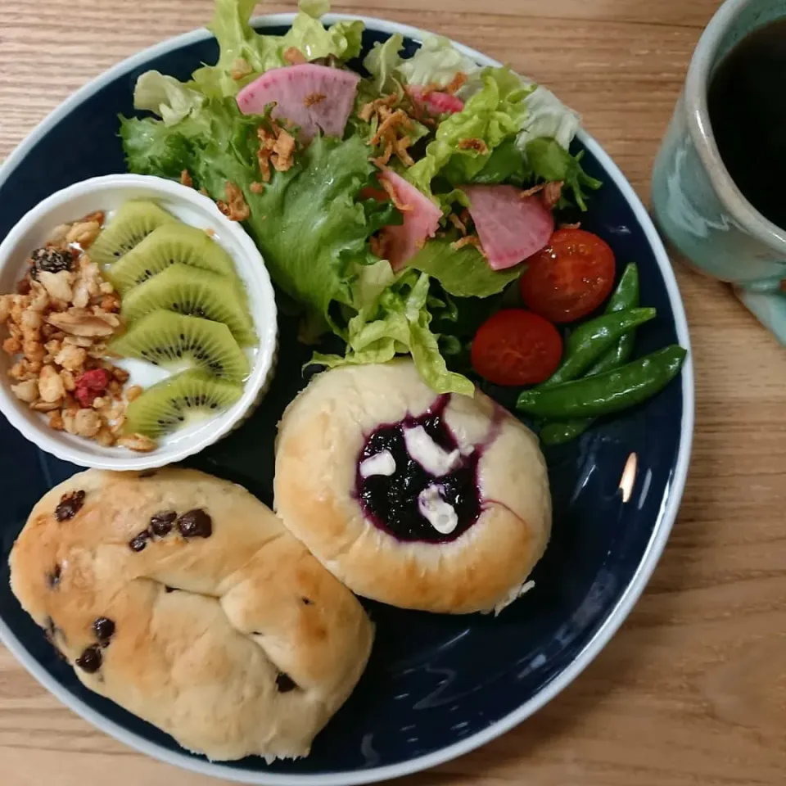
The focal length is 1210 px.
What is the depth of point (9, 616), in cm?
41.0
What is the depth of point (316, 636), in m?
0.39
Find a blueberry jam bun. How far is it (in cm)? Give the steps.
Pixel: (412, 490)
Opposite edges: (284, 417), (537, 559)
Size in the image = sqrt((537 - 284)^2 + (559 - 417)^2) = 290 px
Real size ≈ 9.4 cm
Distance from the camera = focal length * real size / size in the image = 1210 * 9.4 / 290 = 39.2 cm
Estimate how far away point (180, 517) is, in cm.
39.3
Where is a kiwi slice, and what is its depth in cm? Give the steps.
Pixel: (182, 344)
Opposite edges: (115, 339), (246, 359)
Size in the image = sqrt((246 - 115)^2 + (359 - 339)^2) = 133 px
Real size ≈ 4.4 cm
Distance from the camera = focal length * real size / size in the image = 1210 * 4.4 / 133 = 40.0 cm
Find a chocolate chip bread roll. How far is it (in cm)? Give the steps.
Pixel: (191, 609)
Opposite edges: (32, 513), (344, 700)
Size in the image = sqrt((344 - 32)^2 + (700 - 513)^2) = 364 px
Real size ≈ 11.7 cm
Distance from the camera = focal length * real size / size in the image = 1210 * 11.7 / 364 = 38.9 cm
